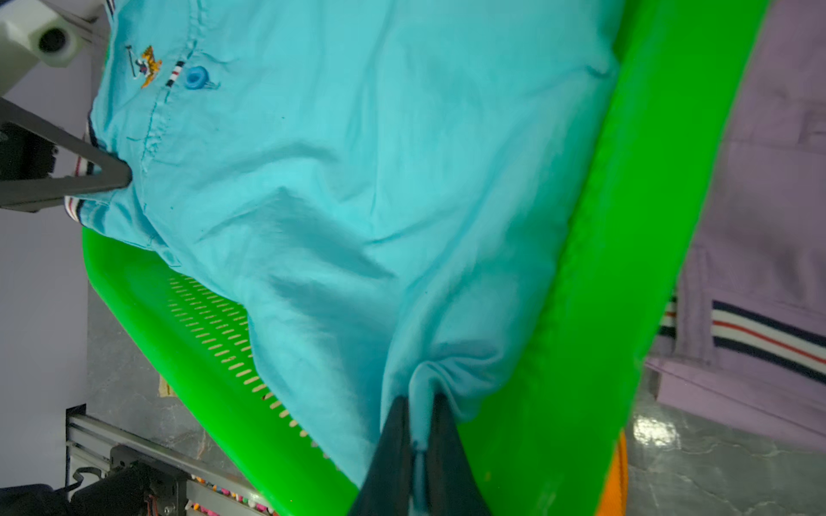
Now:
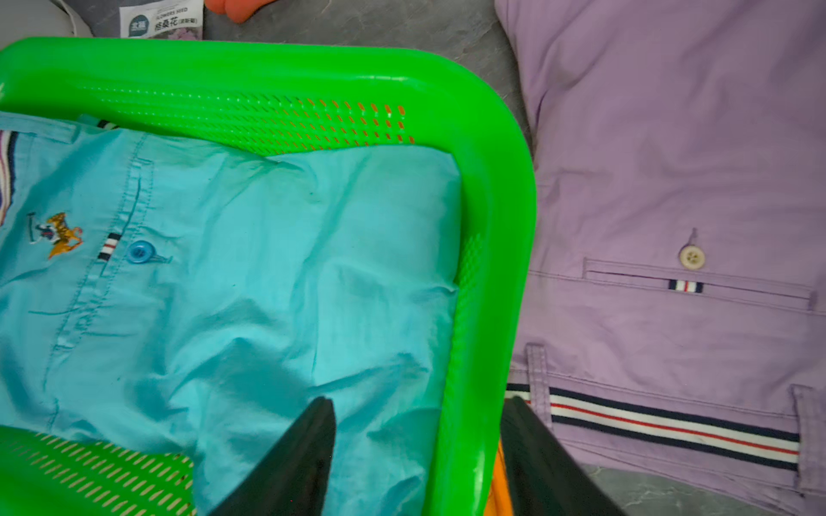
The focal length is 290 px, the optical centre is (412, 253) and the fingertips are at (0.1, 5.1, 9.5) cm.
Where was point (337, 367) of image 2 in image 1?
[402, 209]
